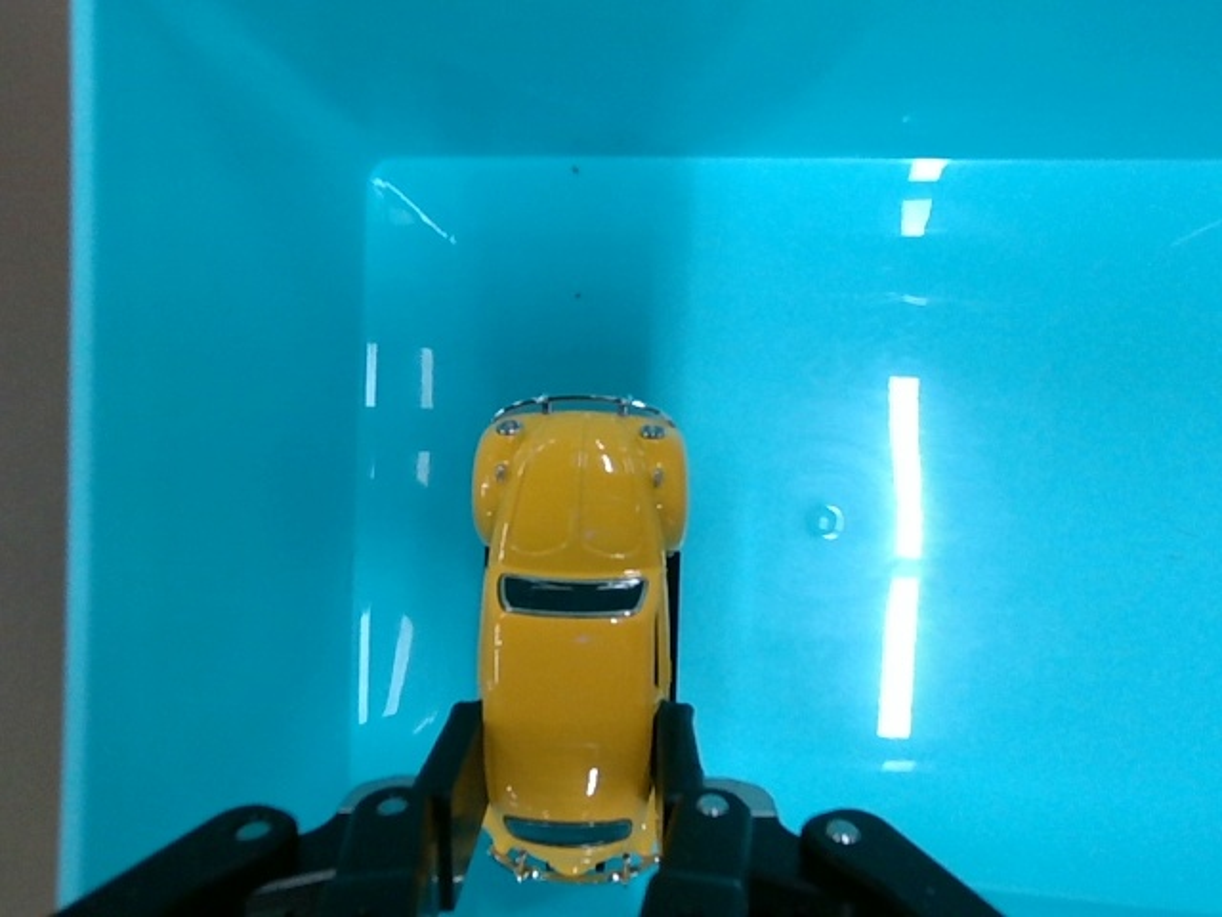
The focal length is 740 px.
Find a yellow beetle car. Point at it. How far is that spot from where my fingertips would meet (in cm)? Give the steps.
Where the fingertips would meet: at (570, 746), depth ≈ 16.4 cm
Yellow beetle car: at (579, 488), depth ≈ 14.8 cm
Forward = object depth - fingertip depth = 14.8 - 16.4 = -1.6 cm
Right of the fingertips ≈ 0.3 cm
Down from the fingertips ≈ -5.8 cm
Straight-line distance = sqrt(forward^2 + right^2 + down^2) = sqrt((-1.6)^2 + 0.3^2 + (-5.8)^2) = 6.0 cm
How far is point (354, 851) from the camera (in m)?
0.104
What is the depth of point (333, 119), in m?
0.205
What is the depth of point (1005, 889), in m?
0.221
